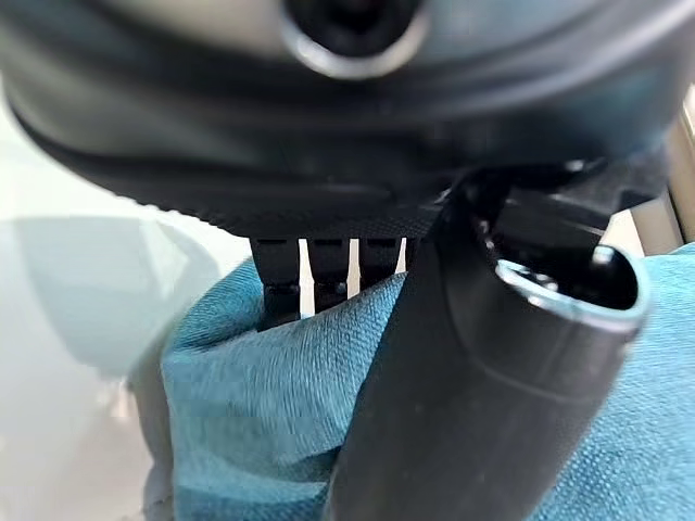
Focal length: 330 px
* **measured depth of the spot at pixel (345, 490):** 0.095 meters.
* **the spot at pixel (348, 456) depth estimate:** 0.094 meters.
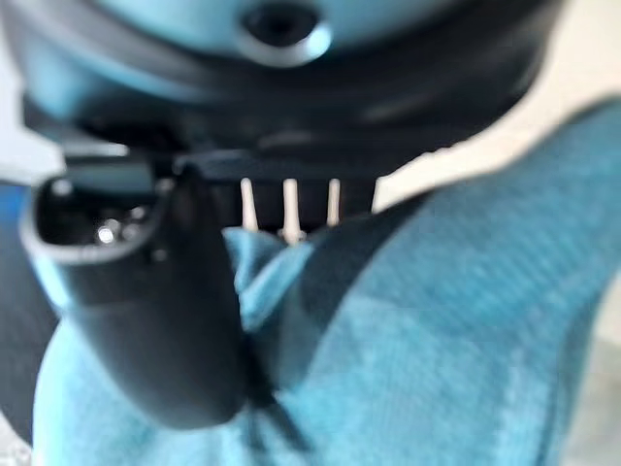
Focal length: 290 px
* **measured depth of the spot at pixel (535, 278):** 0.070 meters.
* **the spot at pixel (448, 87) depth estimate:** 0.050 meters.
